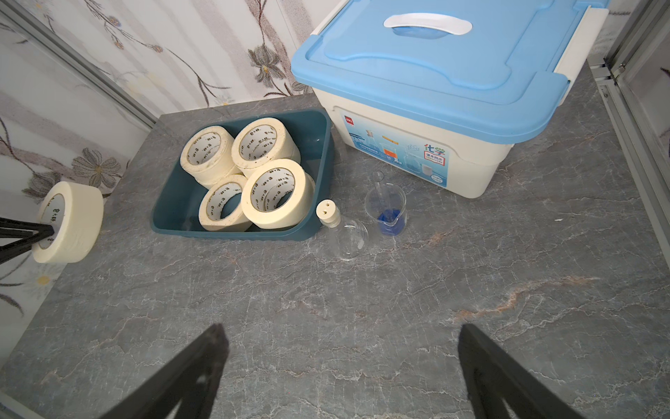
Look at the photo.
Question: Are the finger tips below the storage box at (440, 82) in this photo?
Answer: yep

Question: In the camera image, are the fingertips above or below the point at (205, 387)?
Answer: above

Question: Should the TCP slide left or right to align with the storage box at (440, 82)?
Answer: right

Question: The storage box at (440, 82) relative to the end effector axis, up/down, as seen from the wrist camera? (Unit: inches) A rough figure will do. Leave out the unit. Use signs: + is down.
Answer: -3

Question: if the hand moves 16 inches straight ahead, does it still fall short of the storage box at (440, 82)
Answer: nope

